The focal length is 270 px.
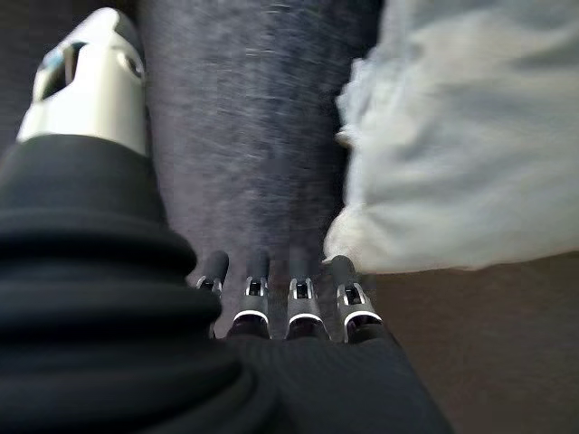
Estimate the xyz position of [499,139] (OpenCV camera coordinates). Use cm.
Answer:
(8.7, -3.0, 9.8)

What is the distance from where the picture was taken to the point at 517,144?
97 millimetres

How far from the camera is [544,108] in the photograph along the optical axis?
0.300ft

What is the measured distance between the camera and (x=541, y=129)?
0.309 feet

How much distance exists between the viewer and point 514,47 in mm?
87

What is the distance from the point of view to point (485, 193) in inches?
4.16

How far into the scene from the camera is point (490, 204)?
0.107 meters

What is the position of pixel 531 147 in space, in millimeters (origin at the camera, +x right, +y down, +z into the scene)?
(99, -28, 97)

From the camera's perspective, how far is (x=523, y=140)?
9.6cm

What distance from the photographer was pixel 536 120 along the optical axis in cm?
9.3

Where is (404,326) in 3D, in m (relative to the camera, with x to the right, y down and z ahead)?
(0.261, 0.197, 0.499)

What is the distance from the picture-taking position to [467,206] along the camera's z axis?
0.358 feet
